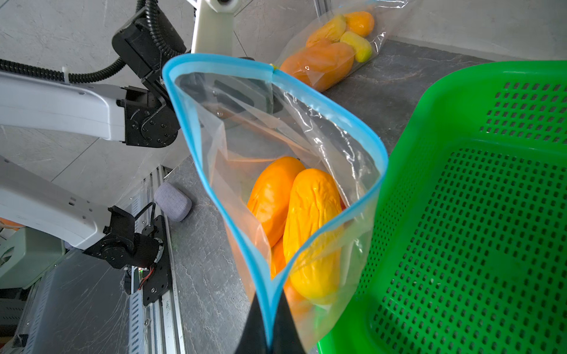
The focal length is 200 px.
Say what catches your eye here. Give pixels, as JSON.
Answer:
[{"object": "zip-top bag", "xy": [337, 147]}]

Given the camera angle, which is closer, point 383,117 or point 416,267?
point 416,267

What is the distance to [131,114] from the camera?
25.2cm

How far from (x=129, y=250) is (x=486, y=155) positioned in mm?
621

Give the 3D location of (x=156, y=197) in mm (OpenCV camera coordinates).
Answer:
(-321, 51, 542)

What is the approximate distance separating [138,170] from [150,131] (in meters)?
0.485

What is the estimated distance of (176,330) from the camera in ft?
1.185

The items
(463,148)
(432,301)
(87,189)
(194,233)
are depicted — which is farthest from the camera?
(87,189)

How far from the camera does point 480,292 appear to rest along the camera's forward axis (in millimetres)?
220

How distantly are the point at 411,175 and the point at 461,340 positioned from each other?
0.174m

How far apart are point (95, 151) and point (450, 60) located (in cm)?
89.4

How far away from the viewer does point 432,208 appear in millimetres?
276

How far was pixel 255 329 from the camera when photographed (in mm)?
64

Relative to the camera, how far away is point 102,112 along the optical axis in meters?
0.244

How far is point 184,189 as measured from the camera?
1.834ft

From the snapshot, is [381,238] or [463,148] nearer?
[381,238]

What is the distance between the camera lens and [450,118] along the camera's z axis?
10.78 inches

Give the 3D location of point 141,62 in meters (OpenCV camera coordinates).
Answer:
(-0.157, -0.127, 0.234)
